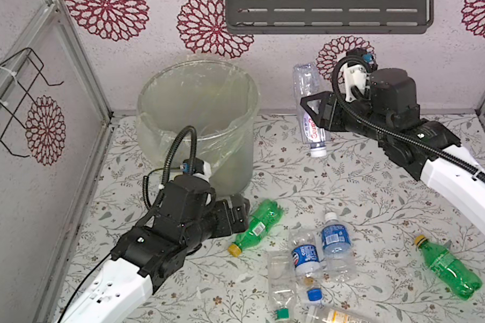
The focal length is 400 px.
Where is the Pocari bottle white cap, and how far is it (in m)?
(337, 261), 0.934 m
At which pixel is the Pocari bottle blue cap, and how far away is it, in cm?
(304, 251), 88.0 cm
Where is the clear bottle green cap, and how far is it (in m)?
(282, 261), 0.882 m
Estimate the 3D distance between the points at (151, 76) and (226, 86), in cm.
17.5
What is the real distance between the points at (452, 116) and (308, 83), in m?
0.648
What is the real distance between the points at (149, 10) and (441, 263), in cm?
92.2
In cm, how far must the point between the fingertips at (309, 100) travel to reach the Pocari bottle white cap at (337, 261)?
39.7
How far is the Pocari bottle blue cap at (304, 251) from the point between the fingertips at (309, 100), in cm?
33.6
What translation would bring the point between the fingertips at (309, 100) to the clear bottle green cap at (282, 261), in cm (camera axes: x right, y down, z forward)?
-5.2, 34.3, 10.3
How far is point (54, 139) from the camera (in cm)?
100.9
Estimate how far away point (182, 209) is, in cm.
57.8
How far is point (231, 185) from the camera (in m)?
1.027
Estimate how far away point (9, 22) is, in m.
0.840
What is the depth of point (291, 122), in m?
1.226
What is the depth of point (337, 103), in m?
0.680
